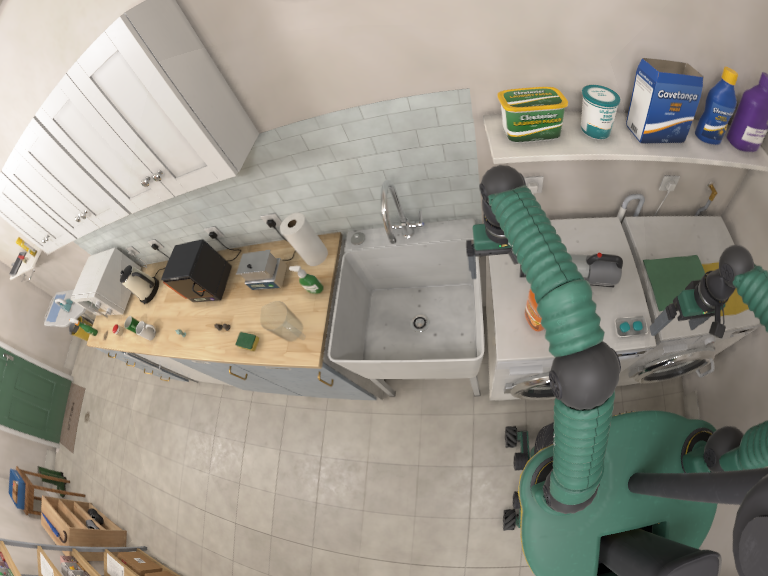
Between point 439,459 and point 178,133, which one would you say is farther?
point 439,459

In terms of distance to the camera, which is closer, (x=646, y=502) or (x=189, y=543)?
(x=646, y=502)

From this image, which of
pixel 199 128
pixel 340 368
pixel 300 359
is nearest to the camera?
pixel 199 128

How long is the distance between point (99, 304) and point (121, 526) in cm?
220.0

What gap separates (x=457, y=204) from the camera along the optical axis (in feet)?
4.16

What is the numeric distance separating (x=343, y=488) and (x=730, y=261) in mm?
2008

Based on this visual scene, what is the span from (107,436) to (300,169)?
11.075 ft

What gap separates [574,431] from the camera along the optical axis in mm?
367

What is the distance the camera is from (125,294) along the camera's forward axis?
172.4cm

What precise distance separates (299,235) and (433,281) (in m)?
0.65

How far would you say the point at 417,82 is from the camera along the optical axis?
82.7cm

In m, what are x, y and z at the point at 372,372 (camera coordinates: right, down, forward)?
(-0.046, 0.341, 1.322)

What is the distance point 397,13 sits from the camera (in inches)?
25.33

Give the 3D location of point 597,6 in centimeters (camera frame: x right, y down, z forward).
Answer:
(54.4, -71.8, 51.1)

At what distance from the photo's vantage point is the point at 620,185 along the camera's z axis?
3.410ft

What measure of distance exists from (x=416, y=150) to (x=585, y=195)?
69.8cm

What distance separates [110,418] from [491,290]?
3671mm

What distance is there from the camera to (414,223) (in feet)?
4.30

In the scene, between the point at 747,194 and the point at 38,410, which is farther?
the point at 38,410

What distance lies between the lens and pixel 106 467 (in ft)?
7.11

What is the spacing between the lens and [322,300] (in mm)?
1329

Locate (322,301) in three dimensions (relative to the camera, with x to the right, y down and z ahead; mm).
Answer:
(-247, 54, 1327)

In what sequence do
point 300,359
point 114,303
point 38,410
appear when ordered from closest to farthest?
point 300,359
point 114,303
point 38,410
